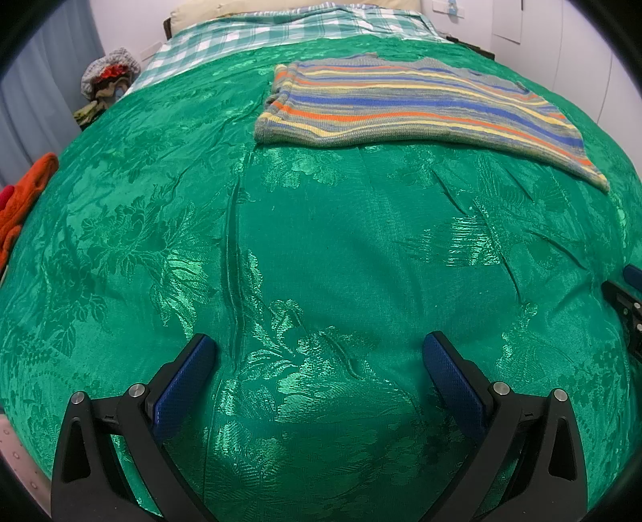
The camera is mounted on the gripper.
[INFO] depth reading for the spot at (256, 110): 23.9 centimetres
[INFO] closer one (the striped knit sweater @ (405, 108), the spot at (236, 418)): The spot at (236, 418)
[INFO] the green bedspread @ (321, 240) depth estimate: 13.2 centimetres
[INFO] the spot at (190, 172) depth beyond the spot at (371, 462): 11.7 centimetres
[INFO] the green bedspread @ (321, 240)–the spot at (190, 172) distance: 14.8 centimetres
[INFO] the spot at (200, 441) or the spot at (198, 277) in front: The spot at (200, 441)
